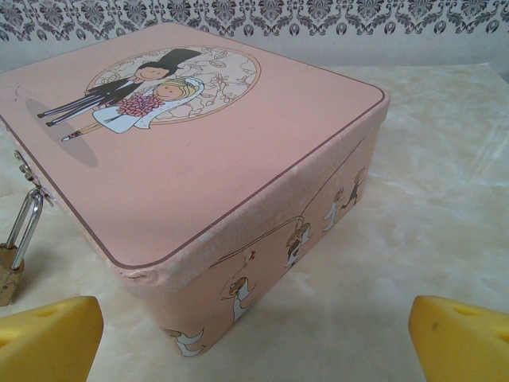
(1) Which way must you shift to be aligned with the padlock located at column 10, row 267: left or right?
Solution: left
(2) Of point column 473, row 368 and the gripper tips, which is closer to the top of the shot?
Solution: the gripper tips
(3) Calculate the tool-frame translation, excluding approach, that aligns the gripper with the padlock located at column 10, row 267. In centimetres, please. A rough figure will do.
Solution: left 15; down 5
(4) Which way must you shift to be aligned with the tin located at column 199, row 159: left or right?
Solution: left
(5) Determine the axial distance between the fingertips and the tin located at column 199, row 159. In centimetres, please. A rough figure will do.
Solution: 7
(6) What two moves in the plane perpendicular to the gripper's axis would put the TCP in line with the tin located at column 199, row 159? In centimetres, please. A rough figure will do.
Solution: left 3; up 2
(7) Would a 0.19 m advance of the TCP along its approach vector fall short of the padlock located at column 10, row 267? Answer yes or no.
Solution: no
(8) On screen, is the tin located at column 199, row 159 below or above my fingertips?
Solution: above
